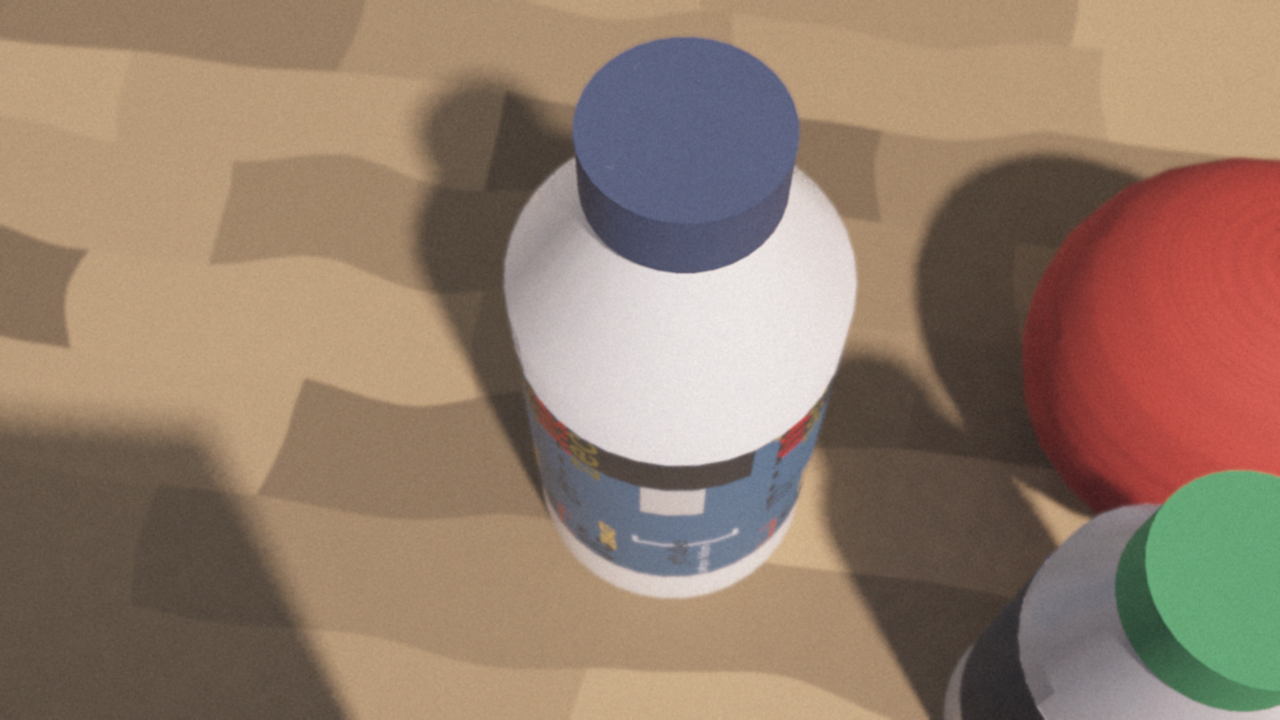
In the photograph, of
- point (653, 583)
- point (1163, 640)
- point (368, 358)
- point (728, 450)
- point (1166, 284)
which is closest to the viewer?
point (1163, 640)

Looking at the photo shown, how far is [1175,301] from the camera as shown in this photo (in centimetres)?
23.3

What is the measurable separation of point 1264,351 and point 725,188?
0.110 m

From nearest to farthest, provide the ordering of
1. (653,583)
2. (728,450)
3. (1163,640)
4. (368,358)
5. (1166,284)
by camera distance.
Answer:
(1163,640) < (728,450) < (1166,284) < (653,583) < (368,358)

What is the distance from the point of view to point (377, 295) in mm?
312

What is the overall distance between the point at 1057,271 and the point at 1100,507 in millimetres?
46

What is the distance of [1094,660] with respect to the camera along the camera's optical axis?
0.194 meters

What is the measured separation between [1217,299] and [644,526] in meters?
0.106

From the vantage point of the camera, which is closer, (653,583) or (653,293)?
(653,293)

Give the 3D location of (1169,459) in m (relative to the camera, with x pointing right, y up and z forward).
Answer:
(0.093, -0.017, 0.235)

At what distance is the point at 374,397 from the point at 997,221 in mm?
151

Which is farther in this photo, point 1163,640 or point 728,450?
point 728,450

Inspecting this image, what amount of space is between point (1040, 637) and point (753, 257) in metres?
0.074

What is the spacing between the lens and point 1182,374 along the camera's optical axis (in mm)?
231

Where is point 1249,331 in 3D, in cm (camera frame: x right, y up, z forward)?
(10.3, 0.5, 22.7)

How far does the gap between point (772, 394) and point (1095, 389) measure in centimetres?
7.5

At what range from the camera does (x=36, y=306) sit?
31.1cm

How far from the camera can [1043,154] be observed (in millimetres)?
328

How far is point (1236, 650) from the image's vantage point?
17.2cm

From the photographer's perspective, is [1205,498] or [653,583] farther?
[653,583]

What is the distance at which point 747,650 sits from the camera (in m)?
0.275

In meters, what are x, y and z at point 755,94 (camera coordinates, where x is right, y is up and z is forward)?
(0.015, 0.036, 0.180)

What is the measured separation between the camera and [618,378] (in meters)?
0.197
